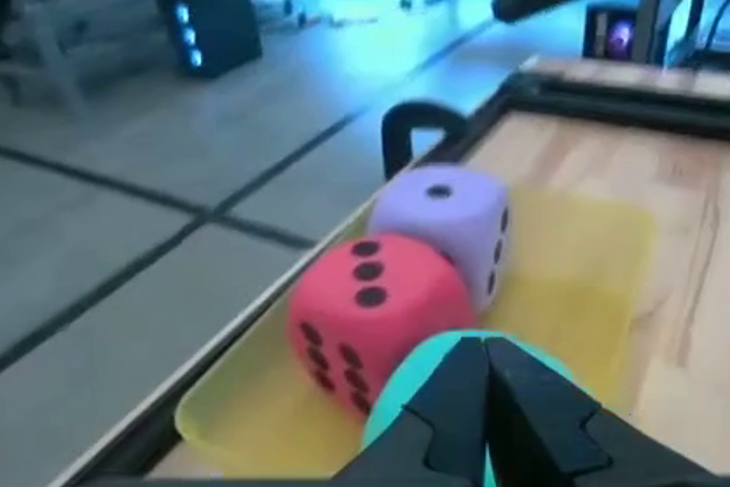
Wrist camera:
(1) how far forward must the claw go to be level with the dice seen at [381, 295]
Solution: 6.7 inches
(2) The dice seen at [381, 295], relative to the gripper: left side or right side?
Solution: left
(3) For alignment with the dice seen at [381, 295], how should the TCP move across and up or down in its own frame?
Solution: left by 1.5 inches, down by 2.4 inches
